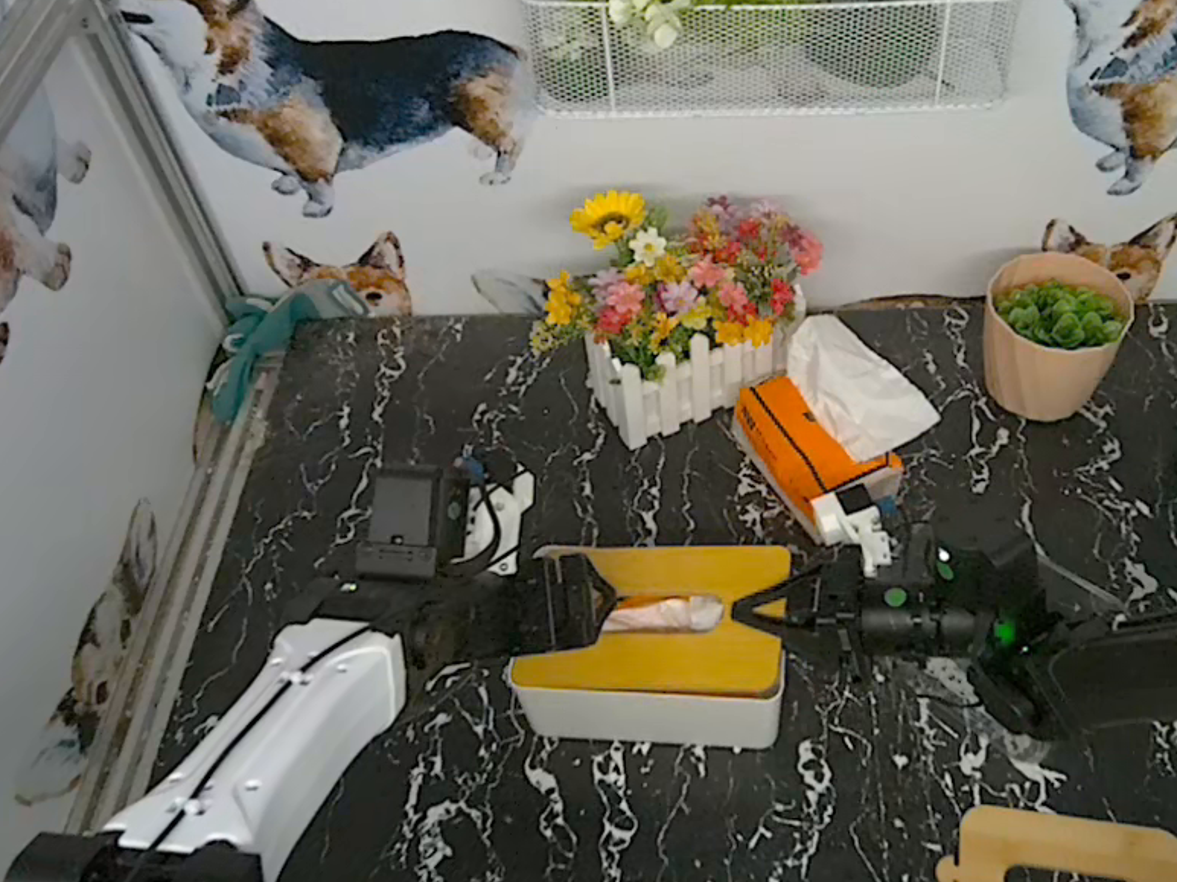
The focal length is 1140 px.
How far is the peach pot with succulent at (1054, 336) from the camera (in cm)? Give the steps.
Real span: about 12.6 cm
Opposite edges: (984, 336), (1124, 336)
Span in pixels = 1124 - 984 = 140 px
Distance from the camera = focal length * real span / span in pixels = 1140 * 12.6 / 140 = 102.6 cm
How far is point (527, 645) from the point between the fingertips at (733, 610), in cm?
16.0
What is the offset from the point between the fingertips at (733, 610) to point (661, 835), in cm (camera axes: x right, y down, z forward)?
-5.6, 17.8, 2.0
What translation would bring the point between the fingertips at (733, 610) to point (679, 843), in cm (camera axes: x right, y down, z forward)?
-4.2, 18.4, 2.1
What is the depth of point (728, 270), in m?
1.042
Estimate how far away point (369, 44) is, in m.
1.028
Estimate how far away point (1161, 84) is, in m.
1.084
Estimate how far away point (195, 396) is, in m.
1.201
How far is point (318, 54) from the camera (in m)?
1.034
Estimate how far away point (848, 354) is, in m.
1.039
